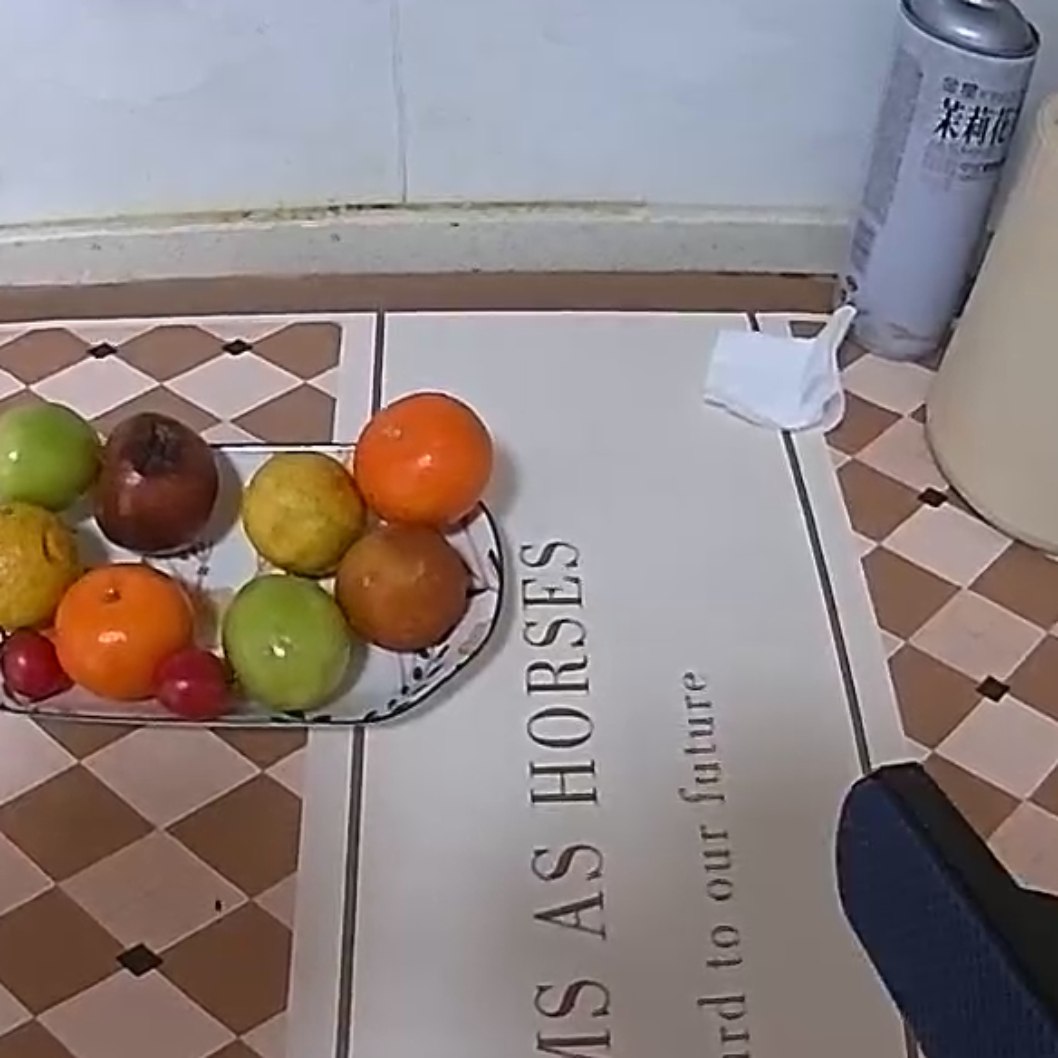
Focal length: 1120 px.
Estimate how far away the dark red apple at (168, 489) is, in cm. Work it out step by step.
Real span ≈ 5.6 cm
Opposite edges: (100, 469), (216, 504)
Span in pixels = √((216 - 100)² + (504 - 469)²) = 121 px
Distance = focal length · real span / span in pixels = 1120 · 5.6 / 121 = 51.8 cm
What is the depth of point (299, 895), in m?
0.43
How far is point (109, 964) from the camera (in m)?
0.41
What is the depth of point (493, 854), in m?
0.44
